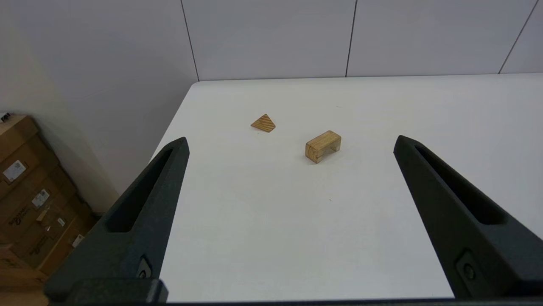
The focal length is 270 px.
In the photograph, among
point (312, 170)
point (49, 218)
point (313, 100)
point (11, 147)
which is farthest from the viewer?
point (49, 218)

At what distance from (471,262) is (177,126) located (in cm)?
57.3

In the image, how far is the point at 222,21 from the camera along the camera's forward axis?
2.126 feet

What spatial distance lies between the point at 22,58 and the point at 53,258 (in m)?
0.73

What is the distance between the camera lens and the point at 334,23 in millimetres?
643

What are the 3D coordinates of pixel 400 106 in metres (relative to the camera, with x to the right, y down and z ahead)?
(0.280, -0.112, 0.611)

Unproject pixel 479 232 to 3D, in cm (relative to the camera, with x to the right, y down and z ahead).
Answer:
(5.5, 2.0, 7.3)

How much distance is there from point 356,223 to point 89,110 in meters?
0.85

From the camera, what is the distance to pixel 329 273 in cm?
32.9

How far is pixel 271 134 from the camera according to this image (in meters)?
0.55

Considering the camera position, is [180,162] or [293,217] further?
[293,217]

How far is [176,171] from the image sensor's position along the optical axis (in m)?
0.11

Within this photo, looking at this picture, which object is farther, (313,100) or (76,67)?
(76,67)

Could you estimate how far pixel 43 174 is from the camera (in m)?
0.95

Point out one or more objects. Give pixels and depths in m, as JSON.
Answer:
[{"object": "triangular block", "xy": [263, 123], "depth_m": 0.571}, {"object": "arched block", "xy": [323, 146], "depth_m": 0.466}]

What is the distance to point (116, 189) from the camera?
1.09 meters

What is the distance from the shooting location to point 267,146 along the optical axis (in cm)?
51.8

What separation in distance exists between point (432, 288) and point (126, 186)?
1.07 metres
